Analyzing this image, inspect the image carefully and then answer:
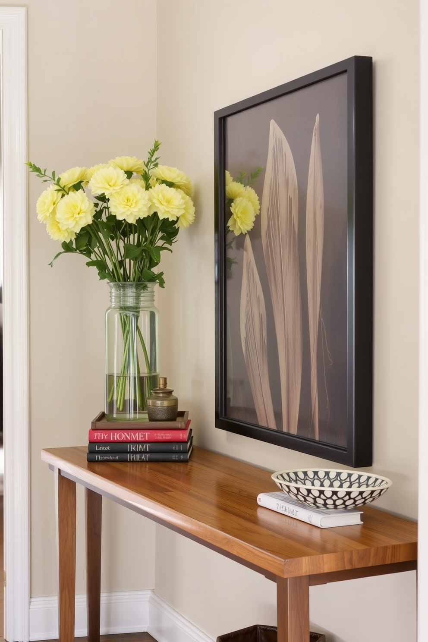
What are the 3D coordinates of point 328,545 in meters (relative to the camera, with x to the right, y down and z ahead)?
(0.21, 0.40, 1.23)

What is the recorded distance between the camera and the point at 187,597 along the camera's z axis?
8.11 ft

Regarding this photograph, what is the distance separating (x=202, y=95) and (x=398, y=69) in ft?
3.39

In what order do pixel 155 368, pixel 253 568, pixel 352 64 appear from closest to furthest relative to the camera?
1. pixel 253 568
2. pixel 352 64
3. pixel 155 368

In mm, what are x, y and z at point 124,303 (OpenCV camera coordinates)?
(-292, -57, 2238)

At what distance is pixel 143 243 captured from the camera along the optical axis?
227cm

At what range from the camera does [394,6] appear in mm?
1453

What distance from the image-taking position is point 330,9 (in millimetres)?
1664

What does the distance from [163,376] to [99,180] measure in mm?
889

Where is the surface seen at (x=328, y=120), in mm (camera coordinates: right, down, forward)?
(270, -473, 1619)

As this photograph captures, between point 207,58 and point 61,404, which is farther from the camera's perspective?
point 61,404

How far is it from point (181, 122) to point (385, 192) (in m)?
1.26

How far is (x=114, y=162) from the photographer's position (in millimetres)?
2258

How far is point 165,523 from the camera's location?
1544 millimetres

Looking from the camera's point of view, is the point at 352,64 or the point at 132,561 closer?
the point at 352,64

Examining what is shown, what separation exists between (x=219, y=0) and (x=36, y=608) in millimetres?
2340

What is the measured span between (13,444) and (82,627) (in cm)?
79

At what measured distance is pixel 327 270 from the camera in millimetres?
1624

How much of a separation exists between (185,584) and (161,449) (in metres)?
0.75

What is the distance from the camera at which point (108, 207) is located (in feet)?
7.13

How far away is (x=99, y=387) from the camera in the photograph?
280 centimetres

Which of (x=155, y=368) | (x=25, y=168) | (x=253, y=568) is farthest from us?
(x=25, y=168)

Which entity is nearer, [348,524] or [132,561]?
[348,524]
